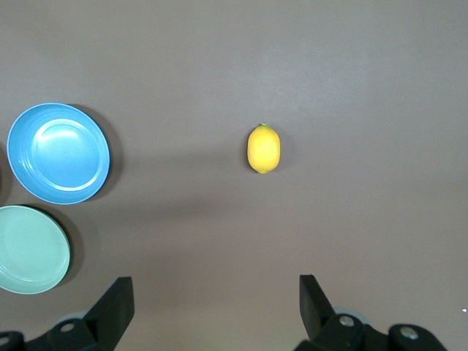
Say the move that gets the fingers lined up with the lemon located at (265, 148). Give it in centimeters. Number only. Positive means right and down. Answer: (+6.5, -7.1)
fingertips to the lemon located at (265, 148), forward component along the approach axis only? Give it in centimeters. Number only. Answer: 34.1
